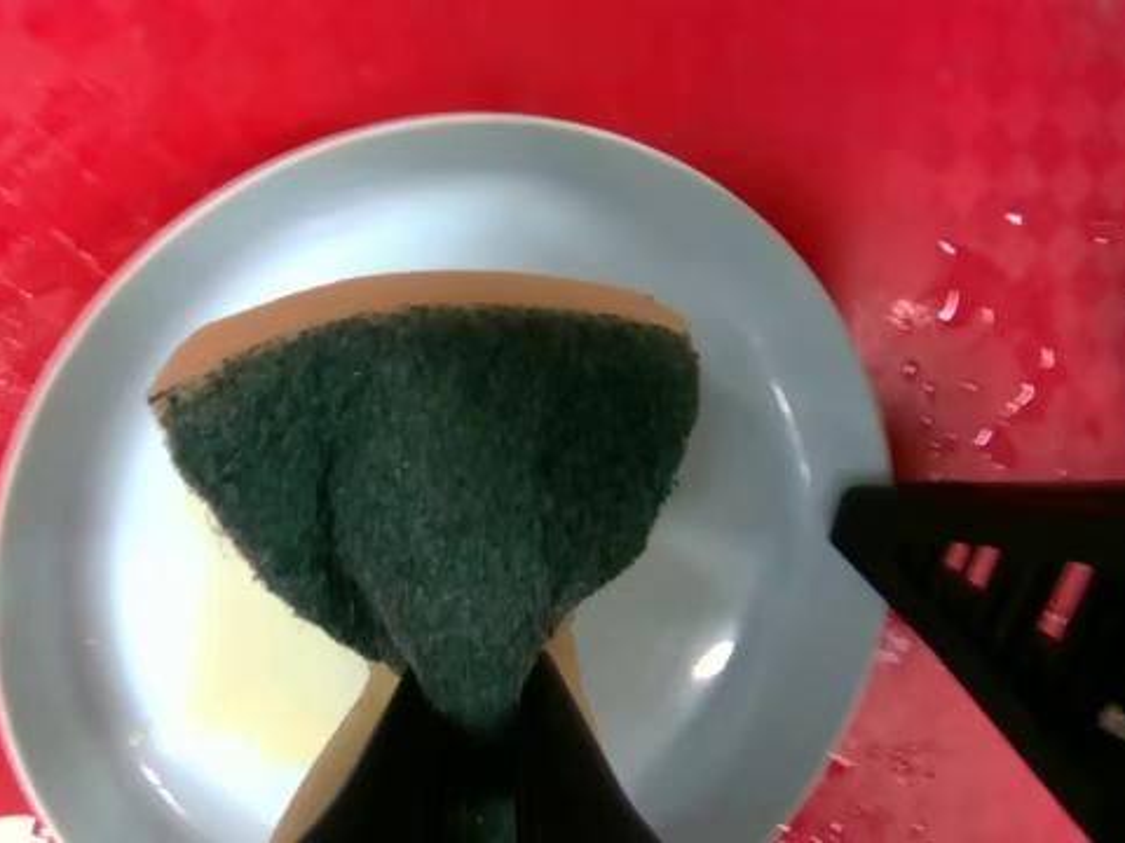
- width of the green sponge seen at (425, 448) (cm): 4.1
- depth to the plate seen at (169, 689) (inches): 6.2
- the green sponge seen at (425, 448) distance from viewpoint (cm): 7.5
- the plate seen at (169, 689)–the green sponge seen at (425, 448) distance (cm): 11.4
